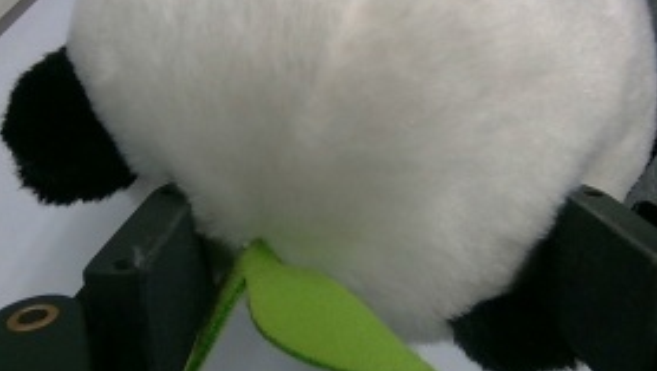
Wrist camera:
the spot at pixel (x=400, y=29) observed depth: 6.3 cm
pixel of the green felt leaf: (x=324, y=322)
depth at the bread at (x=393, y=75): can't see any bread
